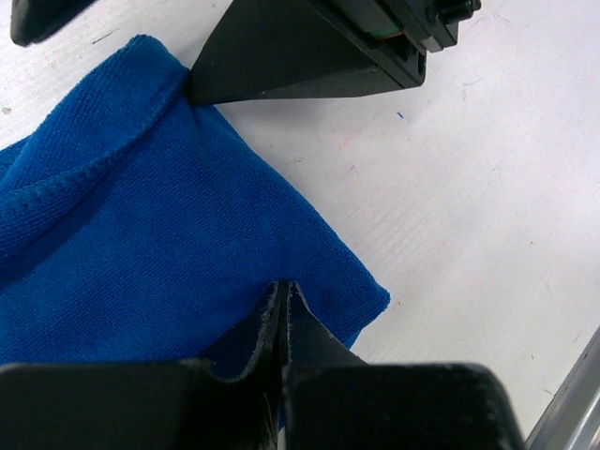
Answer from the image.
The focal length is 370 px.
How much distance separates the camera from the spot at pixel (480,212), in inches? No need to be exact. 8
How much distance separates the camera from the spot at pixel (392,128), in inches? No need to be exact. 7
How much distance separates the camera from the spot at pixel (4,260), in inches? No need to be exact. 4
How much distance separates the camera from the spot at pixel (323,250), in inches? No need to be exact. 6
